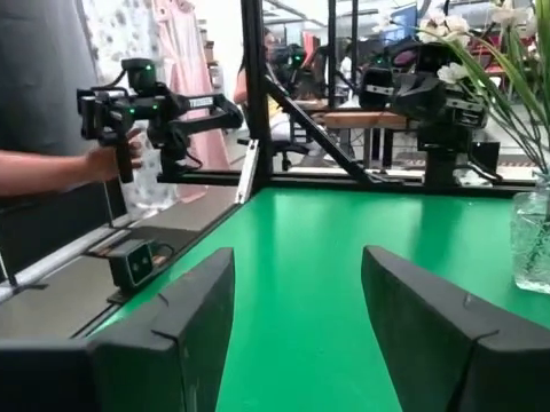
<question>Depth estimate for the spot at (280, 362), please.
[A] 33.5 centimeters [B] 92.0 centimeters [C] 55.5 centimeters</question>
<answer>[A] 33.5 centimeters</answer>
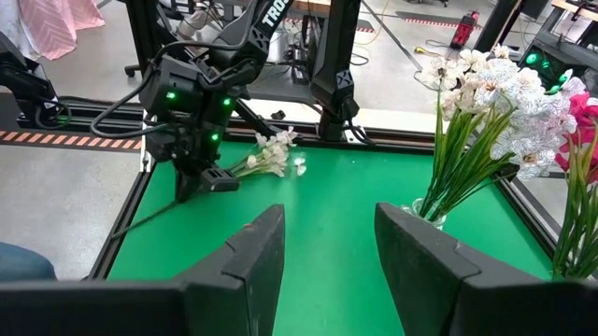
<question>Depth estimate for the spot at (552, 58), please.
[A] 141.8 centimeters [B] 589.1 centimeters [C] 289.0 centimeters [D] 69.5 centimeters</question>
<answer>[C] 289.0 centimeters</answer>
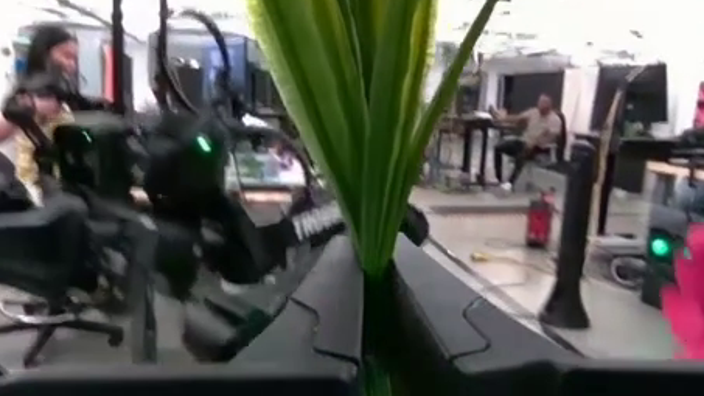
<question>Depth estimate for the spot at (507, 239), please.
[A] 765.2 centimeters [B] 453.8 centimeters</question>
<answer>[B] 453.8 centimeters</answer>
